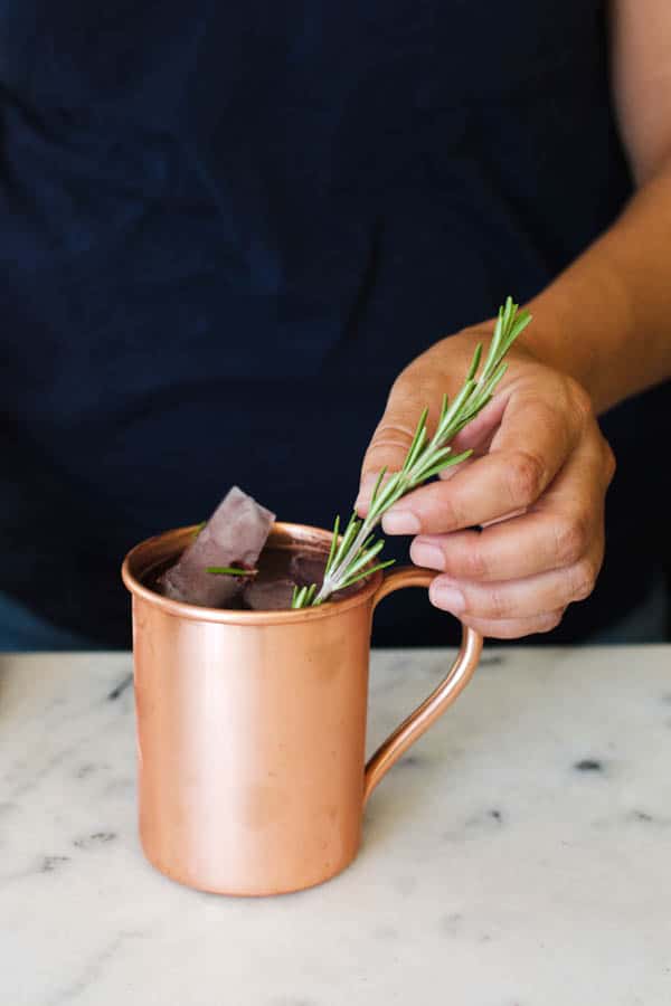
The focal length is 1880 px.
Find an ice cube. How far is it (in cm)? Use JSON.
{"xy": [219, 549], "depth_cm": 63.8}
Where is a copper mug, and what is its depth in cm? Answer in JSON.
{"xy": [260, 729], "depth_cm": 61.2}
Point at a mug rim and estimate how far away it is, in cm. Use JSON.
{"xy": [230, 615], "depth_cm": 59.6}
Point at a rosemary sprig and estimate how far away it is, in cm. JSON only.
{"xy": [415, 465], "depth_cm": 63.2}
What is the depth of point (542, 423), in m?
0.66
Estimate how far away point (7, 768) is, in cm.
71.2
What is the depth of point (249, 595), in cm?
63.1
